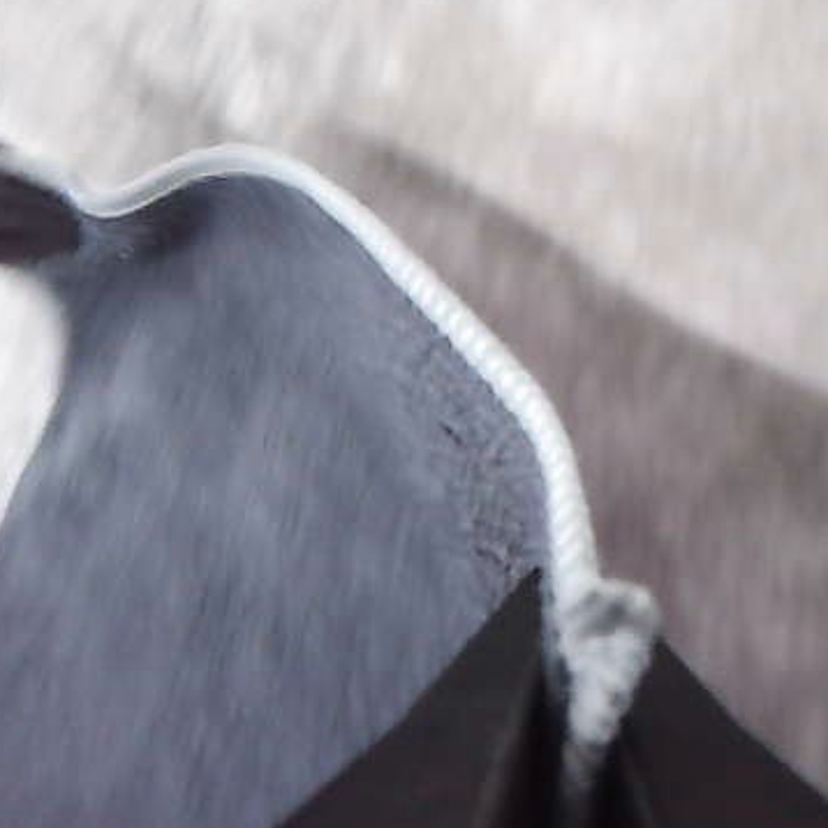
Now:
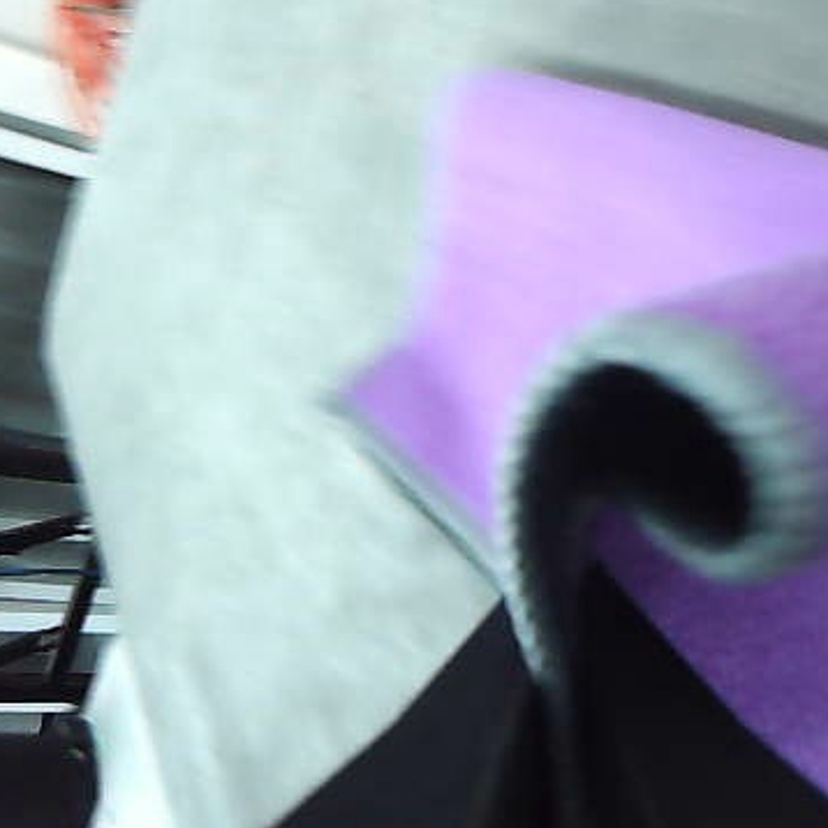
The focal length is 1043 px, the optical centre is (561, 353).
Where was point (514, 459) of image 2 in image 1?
moved
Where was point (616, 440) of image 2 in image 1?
moved
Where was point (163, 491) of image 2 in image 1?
out of view
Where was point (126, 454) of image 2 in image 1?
out of view
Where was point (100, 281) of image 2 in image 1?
out of view
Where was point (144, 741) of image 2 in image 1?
out of view
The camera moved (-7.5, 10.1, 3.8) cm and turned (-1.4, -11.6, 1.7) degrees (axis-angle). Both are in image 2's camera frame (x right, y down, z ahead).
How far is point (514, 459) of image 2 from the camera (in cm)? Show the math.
In image 1: it moved, so can't triangulate
Depth by eye: about 9.6 cm
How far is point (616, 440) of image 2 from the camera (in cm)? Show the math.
In image 1: it moved, so can't triangulate
Depth by eye: about 10.8 cm
